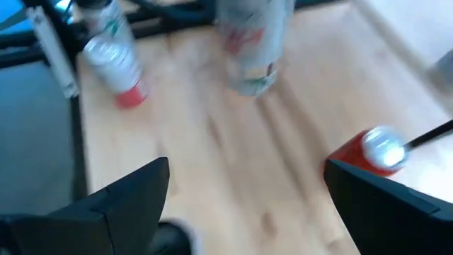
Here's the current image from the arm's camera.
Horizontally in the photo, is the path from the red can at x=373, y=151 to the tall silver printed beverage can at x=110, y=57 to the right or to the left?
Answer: Left.
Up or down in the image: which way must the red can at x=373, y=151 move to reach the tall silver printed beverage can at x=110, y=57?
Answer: Up.
